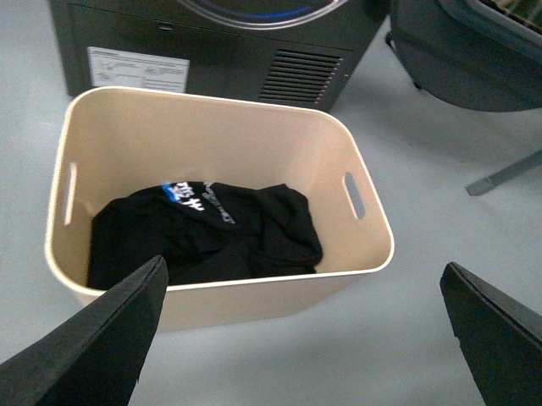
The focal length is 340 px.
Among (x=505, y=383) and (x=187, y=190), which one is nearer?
(x=505, y=383)

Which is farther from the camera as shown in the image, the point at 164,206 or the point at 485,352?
the point at 164,206

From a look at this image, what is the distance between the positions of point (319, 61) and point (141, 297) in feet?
2.305

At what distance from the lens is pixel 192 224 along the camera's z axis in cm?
51.7

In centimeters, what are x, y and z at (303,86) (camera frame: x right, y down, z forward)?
(7.2, -26.3, 73.3)

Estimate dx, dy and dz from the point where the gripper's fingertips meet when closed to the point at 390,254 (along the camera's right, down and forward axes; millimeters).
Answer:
(119, 31, 260)

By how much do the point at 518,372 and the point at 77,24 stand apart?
0.679m

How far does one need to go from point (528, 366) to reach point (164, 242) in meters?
0.464

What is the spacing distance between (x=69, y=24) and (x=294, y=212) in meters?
0.473

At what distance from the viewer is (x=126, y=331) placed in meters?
0.078

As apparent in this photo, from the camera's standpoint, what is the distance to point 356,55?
0.697 meters

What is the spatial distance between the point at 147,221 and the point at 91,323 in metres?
0.447

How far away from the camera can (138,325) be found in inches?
3.27

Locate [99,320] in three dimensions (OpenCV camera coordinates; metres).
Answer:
(-0.036, 0.024, 0.071)

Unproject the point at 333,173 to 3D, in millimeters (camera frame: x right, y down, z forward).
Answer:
(93, -51, 503)

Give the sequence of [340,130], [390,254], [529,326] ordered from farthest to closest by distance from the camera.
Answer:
[340,130]
[390,254]
[529,326]

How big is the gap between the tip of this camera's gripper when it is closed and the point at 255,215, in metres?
0.455

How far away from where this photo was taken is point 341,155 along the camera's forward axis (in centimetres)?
47.8

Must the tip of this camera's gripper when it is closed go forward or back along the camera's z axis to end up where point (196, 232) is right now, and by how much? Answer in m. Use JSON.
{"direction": "forward", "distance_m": 0.410}

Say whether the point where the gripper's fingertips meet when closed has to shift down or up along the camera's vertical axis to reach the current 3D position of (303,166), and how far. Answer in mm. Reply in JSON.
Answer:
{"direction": "up", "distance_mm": 86}

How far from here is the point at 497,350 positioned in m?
0.079

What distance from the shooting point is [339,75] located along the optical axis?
72.9 cm

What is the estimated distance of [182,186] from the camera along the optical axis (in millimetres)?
535

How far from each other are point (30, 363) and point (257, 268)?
46.5 cm

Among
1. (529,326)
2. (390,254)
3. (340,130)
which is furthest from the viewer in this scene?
(340,130)

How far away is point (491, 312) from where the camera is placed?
0.080 meters
